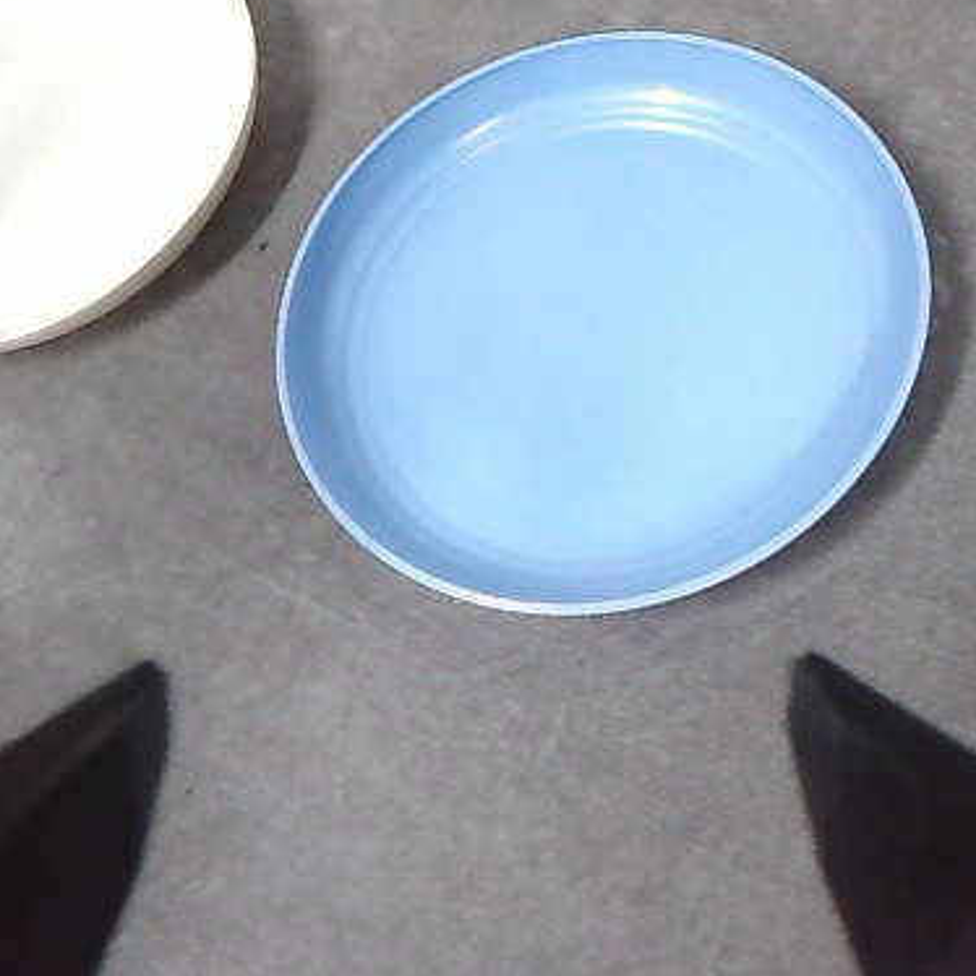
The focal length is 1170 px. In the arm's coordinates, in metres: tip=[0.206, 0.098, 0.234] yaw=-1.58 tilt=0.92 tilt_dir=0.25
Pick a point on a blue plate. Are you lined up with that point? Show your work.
Blue plate: pixel (601, 319)
Going straight down, the gripper lands at: (737, 918)
Gap right in the picture ≈ -0.024 m
Gap up in the picture ≈ 0.176 m
Picture right, in the arm's axes = (cos(yaw), sin(yaw)) = (cos(-1.58), sin(-1.58)) = (-0.009, -1.000)
Picture up, in the arm's axes = (-sin(yaw), cos(yaw)) = (1.000, -0.009)
Move = gap right × picture right + gap up × picture up = -0.024 × (-0.009, -1.000) + 0.176 × (1.000, -0.009) = (0.176, 0.022) m
New position = tip + move = (0.206, 0.098) + (0.176, 0.022) = (0.382, 0.120) m
Length of the move = √(0.176² + 0.022²) = 0.177 m
Lined up (within 0.02 m)? 0.177 ≥ 0.02, so no
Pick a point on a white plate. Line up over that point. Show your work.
White plate: pixel (27, 131)
Going straight down, the gripper lands at: (737, 918)
Gap right in the picture ≈ -0.254 m
Gap up in the picture ≈ 0.298 m
Picture right, in the arm's axes = (cos(yaw), sin(yaw)) = (cos(-1.58), sin(-1.58)) = (-0.009, -1.000)
Picture up, in the arm's axes = (-sin(yaw), cos(yaw)) = (1.000, -0.009)
Move = gap right × picture right + gap up × picture up = -0.254 × (-0.009, -1.000) + 0.298 × (1.000, -0.009) = (0.300, 0.251) m
New position = tip + move = (0.206, 0.098) + (0.300, 0.251) = (0.506, 0.349) m
Length of the move = √(0.300² + 0.251²) = 0.391 m
Lined up before moving (within 0.02 m)? 0.391 ≥ 0.02, so no
